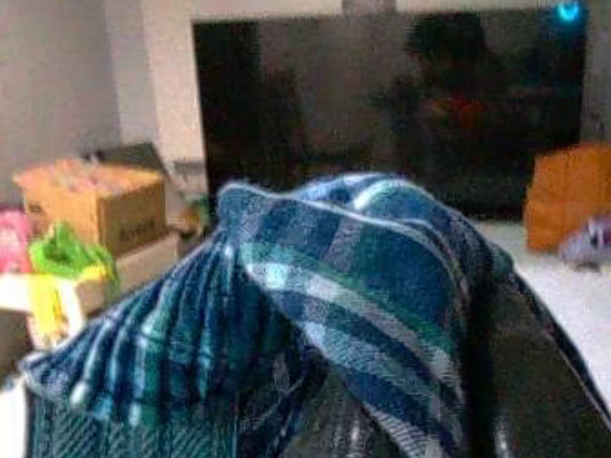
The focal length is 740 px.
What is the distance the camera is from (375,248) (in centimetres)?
7.2

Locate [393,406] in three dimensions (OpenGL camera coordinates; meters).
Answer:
(0.008, -0.016, -0.063)

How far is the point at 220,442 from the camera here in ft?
0.330

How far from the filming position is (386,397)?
6.4 cm

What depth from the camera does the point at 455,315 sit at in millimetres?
73

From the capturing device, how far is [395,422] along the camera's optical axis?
63 millimetres

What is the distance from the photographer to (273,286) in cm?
7.6

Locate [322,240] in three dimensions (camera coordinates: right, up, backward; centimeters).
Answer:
(0.2, -0.1, -7.5)

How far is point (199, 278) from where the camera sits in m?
0.098

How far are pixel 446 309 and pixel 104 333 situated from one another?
49 mm

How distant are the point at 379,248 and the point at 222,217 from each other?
0.096ft

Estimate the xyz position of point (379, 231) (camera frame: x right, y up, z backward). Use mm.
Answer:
(8, 0, -74)

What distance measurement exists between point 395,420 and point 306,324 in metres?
0.013

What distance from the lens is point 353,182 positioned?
0.103 metres

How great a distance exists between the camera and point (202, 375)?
98mm
